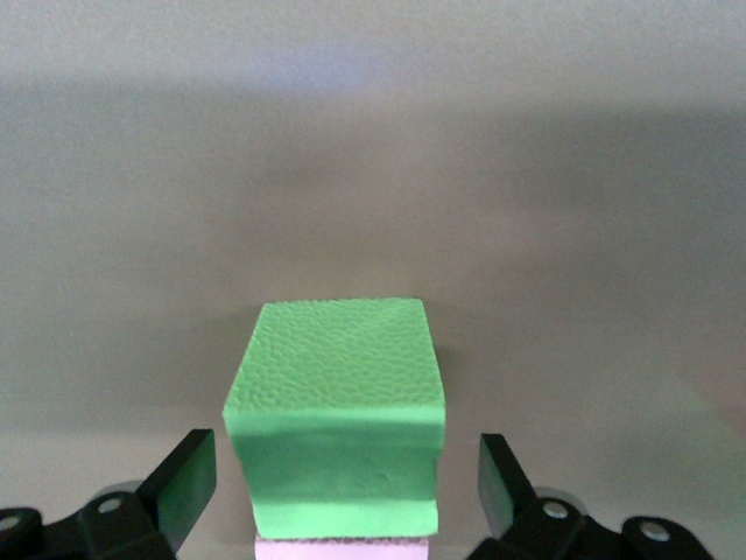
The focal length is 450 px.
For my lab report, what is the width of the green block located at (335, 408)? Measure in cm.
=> approximately 5.5 cm
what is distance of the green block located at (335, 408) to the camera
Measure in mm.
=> approximately 113 mm
